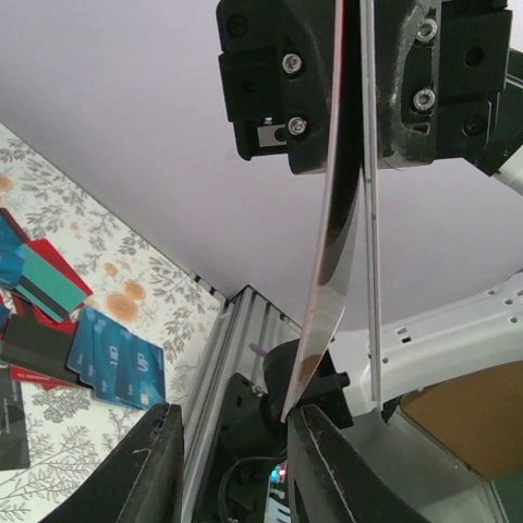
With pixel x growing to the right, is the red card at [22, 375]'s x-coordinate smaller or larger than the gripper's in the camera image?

smaller

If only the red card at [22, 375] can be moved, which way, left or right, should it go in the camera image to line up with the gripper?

right

